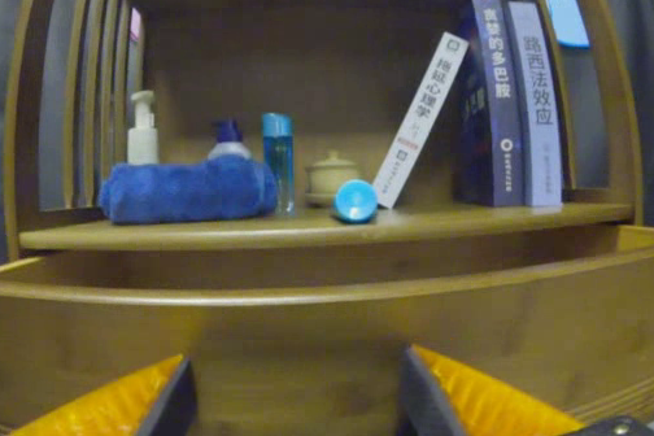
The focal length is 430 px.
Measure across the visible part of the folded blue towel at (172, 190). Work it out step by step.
Actual span ≈ 17.9 cm
Opposite edges: (98, 195), (277, 184)
Span in pixels = sqrt((277 - 98)^2 + (195 - 184)^2) = 179 px
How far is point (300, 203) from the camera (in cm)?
61.0
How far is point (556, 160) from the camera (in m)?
0.377
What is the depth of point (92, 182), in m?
0.436
